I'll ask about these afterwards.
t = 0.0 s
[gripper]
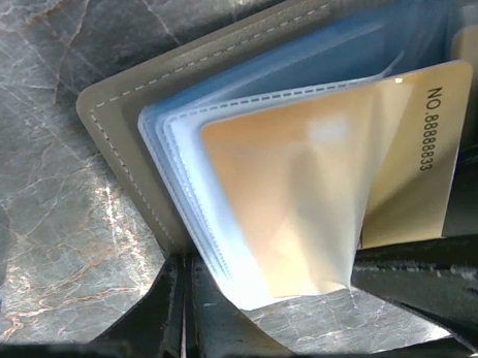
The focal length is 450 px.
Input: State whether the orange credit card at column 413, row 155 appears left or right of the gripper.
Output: right
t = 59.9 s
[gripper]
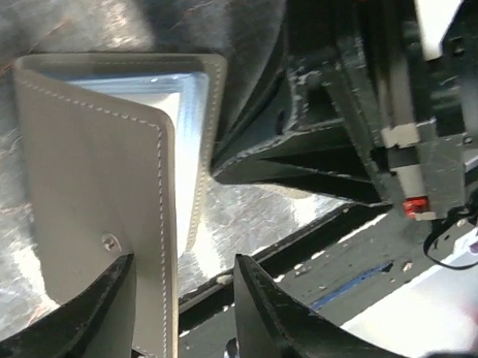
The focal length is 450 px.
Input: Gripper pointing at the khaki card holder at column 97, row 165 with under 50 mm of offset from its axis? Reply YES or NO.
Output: YES
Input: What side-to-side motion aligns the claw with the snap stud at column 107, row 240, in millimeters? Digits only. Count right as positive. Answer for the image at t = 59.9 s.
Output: -27
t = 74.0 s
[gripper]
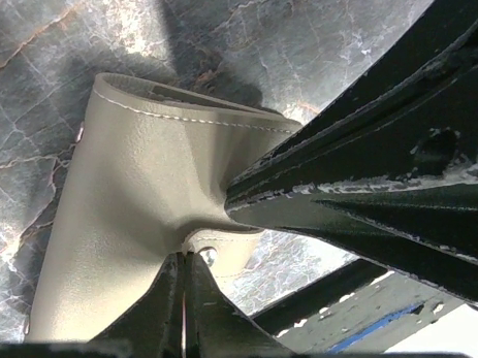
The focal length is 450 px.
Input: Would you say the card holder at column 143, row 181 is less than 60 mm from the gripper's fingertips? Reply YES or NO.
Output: YES
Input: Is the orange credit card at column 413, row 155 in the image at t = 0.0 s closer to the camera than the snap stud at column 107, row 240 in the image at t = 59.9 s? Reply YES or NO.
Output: YES
